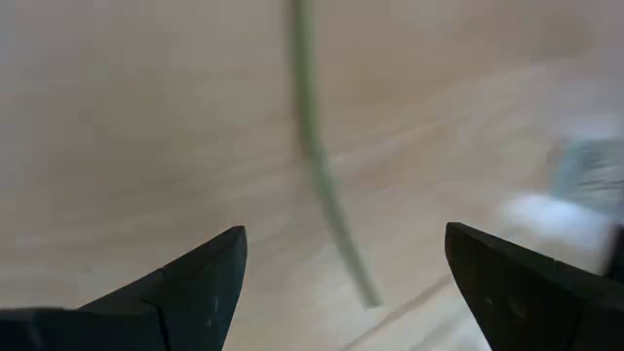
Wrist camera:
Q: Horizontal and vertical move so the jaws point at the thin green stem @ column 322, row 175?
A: Left by 7 millimeters; up by 8 millimeters
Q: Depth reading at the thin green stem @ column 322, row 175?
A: 143 millimeters
